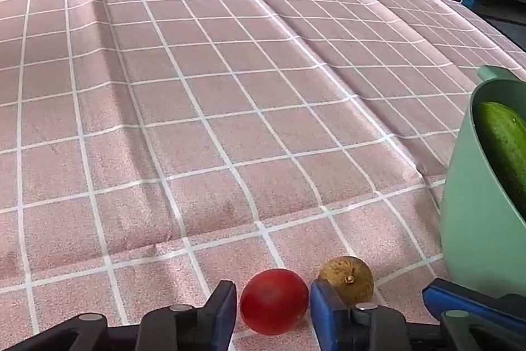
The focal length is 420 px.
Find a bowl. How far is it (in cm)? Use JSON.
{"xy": [493, 255], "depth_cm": 15.1}
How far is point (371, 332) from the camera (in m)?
0.088
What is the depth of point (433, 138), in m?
0.297
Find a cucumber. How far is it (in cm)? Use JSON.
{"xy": [521, 164], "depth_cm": 18.6}
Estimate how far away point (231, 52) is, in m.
0.315
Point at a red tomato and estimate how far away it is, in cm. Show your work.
Pixel: (276, 295)
Edge pixels: (274, 268), (274, 335)
Apparent size = 335 - 268 = 67 px
Physical size ~ 2.7 cm
Distance = focal length * physical size / apparent size = 420 * 2.7 / 67 = 16.9 cm
